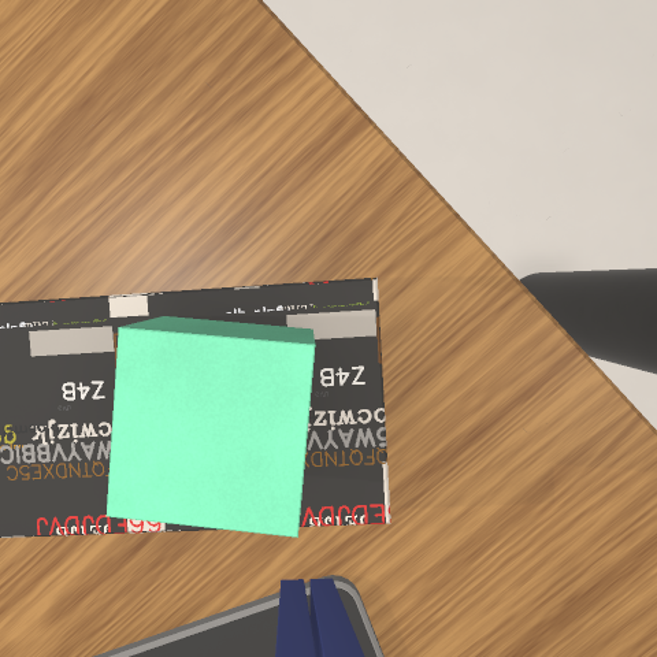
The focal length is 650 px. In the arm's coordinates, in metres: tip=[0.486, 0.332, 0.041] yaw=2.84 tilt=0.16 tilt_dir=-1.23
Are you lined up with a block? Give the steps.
Block: pixel (211, 424)
Spot straight below the gripper: (306, 461)
Gap right in the picture ≈ -0.023 m
Gap up in the picture ≈ 0.024 m
Picture right, in the arm's axes = (cos(yaw), sin(yaw)) = (cos(2.84), sin(2.84)) = (-0.955, 0.297)
Picture up, in the arm's axes = (-sin(yaw), cos(yaw)) = (-0.297, -0.955)
Move = gap right * picture right + gap up * picture up = -0.023 * (-0.955, 0.297) + 0.024 * (-0.297, -0.955) = (0.015, -0.030) m
Goal = tip + move = (0.486, 0.332) + (0.015, -0.030) = (0.501, 0.302) m
Length of the move = sqrt(0.015^2 + (-0.030)^2) = 0.034 m
Lined up (within 0.02 m)? 0.034 >= 0.02, so no
